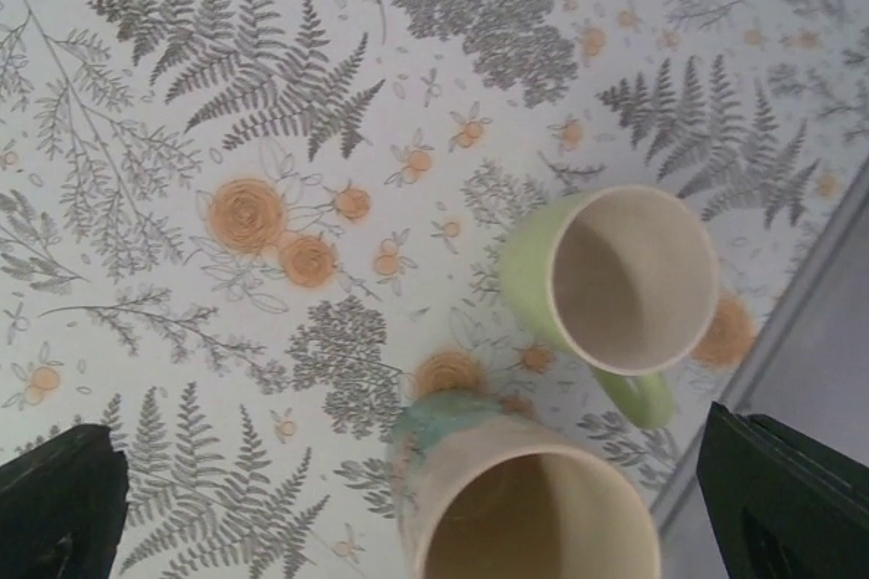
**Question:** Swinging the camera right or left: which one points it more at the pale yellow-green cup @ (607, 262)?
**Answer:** Right

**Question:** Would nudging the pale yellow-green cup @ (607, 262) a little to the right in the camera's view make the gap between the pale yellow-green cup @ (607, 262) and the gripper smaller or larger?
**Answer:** Larger

